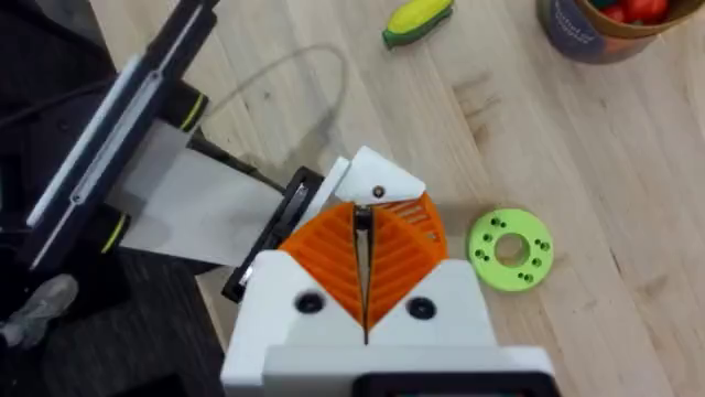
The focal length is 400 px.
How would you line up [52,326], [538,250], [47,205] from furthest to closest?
1. [52,326]
2. [538,250]
3. [47,205]

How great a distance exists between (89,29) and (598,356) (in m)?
1.715

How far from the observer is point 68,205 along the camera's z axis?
6.12 inches

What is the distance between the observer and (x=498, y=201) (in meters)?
0.453

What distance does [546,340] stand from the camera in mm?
448

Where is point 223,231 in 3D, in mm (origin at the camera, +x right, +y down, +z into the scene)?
(-78, 22, 234)

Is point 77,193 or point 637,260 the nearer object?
point 77,193

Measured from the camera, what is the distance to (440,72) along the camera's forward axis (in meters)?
0.460

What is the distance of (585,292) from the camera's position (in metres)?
0.446

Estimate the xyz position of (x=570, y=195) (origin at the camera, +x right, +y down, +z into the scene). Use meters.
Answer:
(0.237, 0.003, 0.449)

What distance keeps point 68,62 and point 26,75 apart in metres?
0.179

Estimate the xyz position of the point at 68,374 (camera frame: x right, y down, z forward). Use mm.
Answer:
(-1131, 712, 1578)

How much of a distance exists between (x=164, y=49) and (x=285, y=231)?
134 mm

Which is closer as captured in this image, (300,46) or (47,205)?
(47,205)

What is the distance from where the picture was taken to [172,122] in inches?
6.75

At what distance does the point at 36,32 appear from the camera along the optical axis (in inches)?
61.23

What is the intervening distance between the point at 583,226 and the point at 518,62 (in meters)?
0.198

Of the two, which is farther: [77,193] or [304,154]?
[304,154]

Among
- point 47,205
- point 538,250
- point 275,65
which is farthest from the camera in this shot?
point 275,65

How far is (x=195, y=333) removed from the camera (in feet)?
5.070

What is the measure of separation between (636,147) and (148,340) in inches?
66.64

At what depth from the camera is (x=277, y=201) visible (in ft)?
0.874

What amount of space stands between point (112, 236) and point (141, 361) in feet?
5.530
